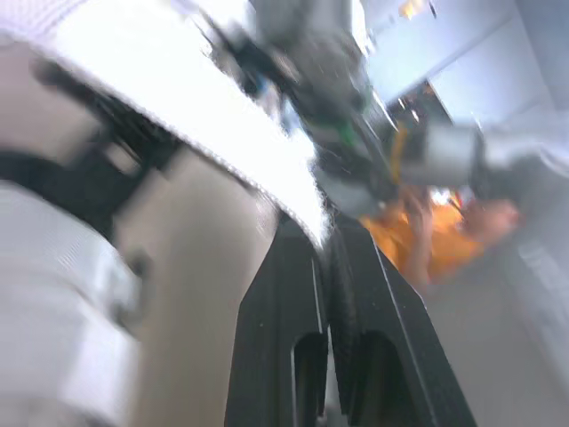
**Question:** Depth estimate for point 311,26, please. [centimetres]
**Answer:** 22.4 centimetres.

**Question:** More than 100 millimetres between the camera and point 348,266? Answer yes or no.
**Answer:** No.

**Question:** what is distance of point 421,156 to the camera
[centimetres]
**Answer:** 31.1 centimetres.

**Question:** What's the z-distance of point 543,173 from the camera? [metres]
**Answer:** 0.274 metres.

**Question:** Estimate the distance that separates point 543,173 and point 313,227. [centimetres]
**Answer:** 28.4 centimetres.

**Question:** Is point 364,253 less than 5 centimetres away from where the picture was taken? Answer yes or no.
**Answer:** No.

